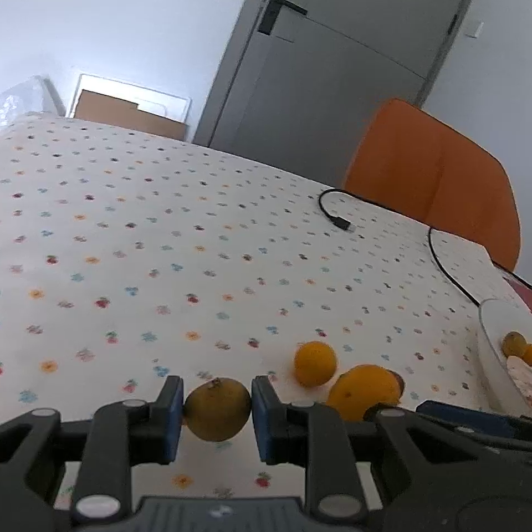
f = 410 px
1. Could you check if the brownish-yellow round fruit at [219, 407] is to the left or right of the green-brown fruit at [515, 344] in this image?
left
2. Horizontal direction for moving the green-brown fruit at [515, 344] to the small orange fruit at [367, 387]? (left/right)
left
3. Is the brownish-yellow round fruit at [219, 407] narrow enough for the robot's fingers, which open to 50 mm?
Yep.
4. The brownish-yellow round fruit at [219, 407] is staying where it is; to get the green-brown fruit at [515, 344] there, must it go farther from the camera or closer to it?
closer
5. In this wrist-camera image, is the small orange fruit at [367, 387] closer to the camera than the green-brown fruit at [515, 344] or farther from it?
closer
